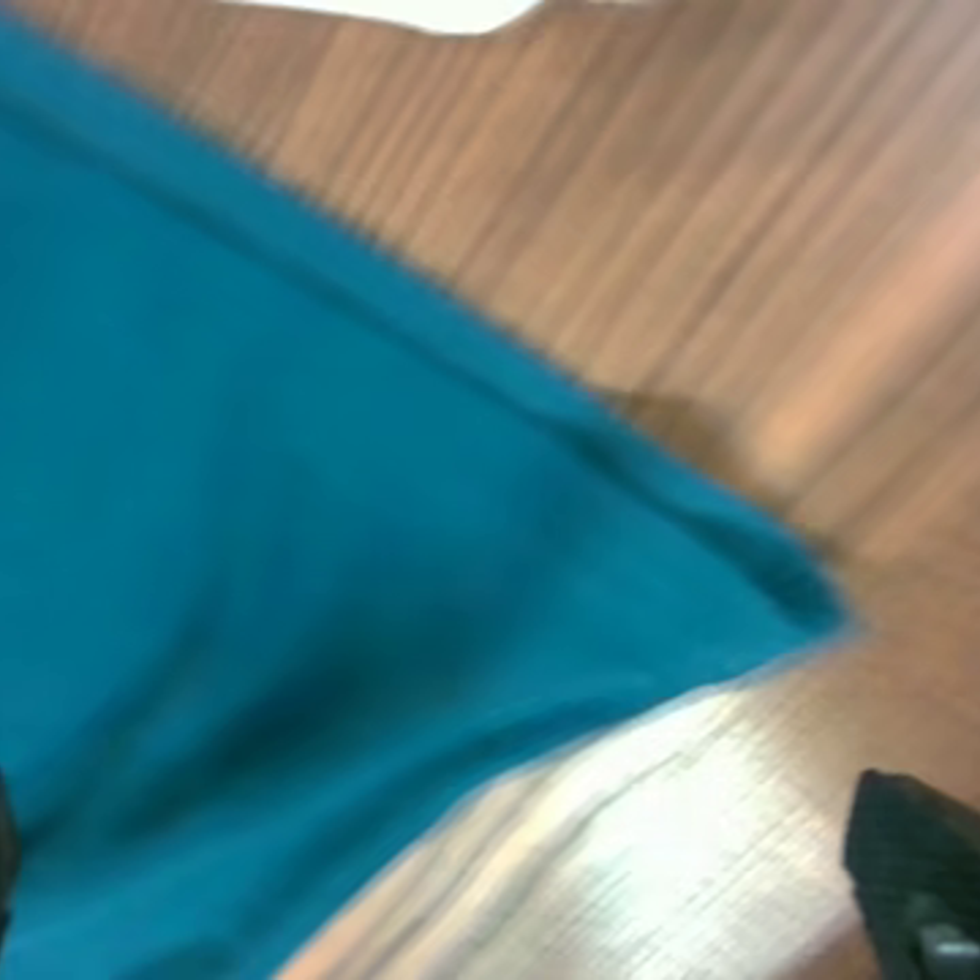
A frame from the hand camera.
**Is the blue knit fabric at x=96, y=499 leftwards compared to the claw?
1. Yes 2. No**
1. Yes

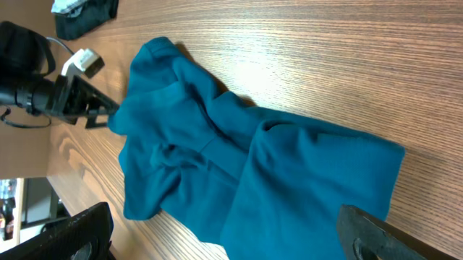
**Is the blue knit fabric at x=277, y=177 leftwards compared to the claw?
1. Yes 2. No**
2. No

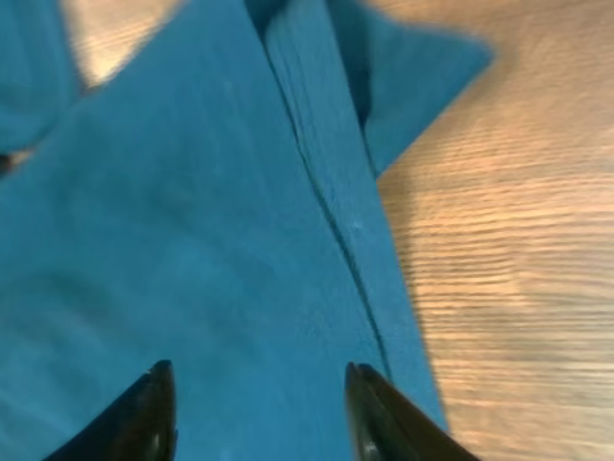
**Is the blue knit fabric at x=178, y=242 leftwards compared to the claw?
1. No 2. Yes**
2. Yes

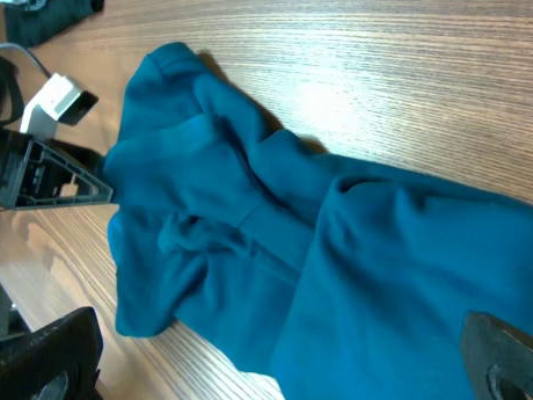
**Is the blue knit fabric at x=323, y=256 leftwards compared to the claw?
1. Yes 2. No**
2. No

